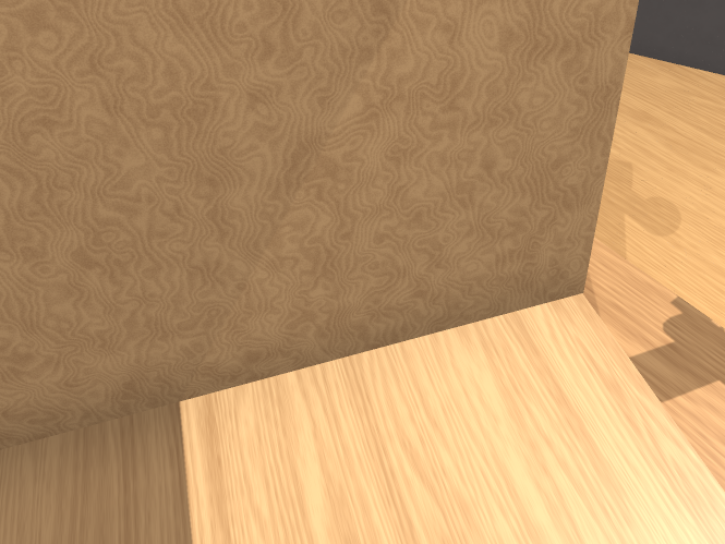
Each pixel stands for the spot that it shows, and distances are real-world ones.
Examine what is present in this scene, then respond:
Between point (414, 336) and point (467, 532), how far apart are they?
9.8 centimetres

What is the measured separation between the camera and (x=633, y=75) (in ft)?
8.728

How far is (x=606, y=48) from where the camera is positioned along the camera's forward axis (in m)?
0.251

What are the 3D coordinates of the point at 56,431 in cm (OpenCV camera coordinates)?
(-14.0, 7.3, 31.1)

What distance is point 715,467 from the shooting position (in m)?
0.595

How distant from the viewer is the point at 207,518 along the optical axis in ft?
0.908

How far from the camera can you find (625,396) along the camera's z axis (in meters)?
0.300

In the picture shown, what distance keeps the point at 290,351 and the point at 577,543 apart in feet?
0.467

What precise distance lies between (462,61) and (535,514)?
0.561 ft

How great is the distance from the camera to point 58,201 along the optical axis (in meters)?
0.233

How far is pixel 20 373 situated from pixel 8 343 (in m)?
0.018

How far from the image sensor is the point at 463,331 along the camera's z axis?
13.14 inches

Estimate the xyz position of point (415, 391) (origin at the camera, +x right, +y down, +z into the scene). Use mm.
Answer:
(24, 54, 312)

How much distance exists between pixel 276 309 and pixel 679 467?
0.174 meters

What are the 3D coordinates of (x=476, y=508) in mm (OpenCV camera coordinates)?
(45, 92, 270)

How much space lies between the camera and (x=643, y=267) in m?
1.946

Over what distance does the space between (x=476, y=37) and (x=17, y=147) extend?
0.155m

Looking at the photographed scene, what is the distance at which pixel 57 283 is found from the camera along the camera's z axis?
256 millimetres
